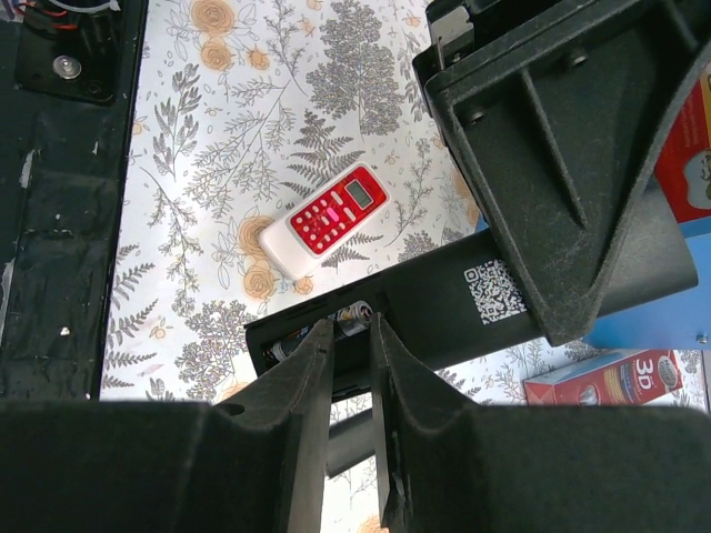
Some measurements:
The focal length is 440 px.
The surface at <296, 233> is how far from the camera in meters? ~0.385 meters
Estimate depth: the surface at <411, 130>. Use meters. ~0.464 meters
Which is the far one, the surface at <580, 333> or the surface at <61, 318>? the surface at <61, 318>
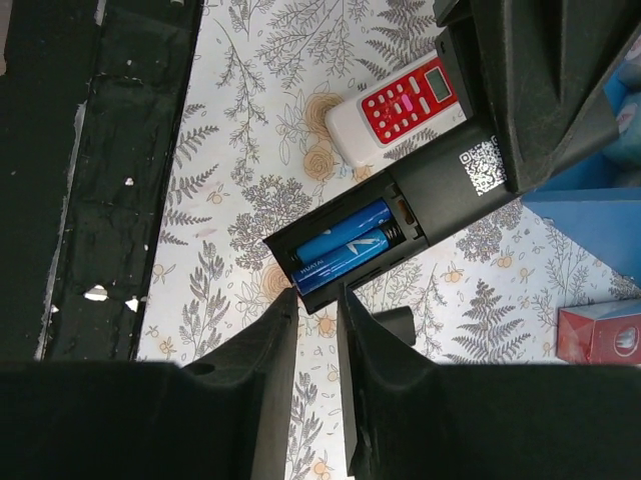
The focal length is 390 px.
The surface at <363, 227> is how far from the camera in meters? ~0.163 meters
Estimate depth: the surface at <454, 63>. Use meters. ~0.176 meters
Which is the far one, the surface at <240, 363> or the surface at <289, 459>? the surface at <289, 459>
